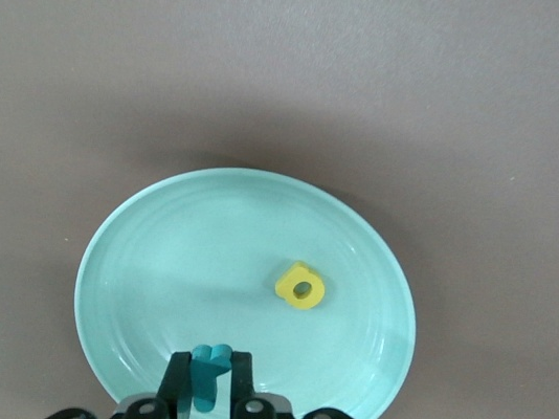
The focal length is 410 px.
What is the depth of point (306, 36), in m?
0.20
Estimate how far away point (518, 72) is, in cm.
19.4
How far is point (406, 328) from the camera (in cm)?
22.0
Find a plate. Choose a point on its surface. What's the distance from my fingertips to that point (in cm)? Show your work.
Where the fingertips would meet: at (210, 376), depth ≈ 16.4 cm
Plate: at (180, 270), depth ≈ 25.0 cm
Ahead = object depth - fingertip depth = 25.0 - 16.4 = 8.6 cm
Right of the fingertips ≈ -2.4 cm
Down from the fingertips ≈ -3.2 cm
Distance = sqrt(ahead^2 + right^2 + down^2) = sqrt(8.6^2 + (-2.4)^2 + (-3.2)^2) = 9.5 cm
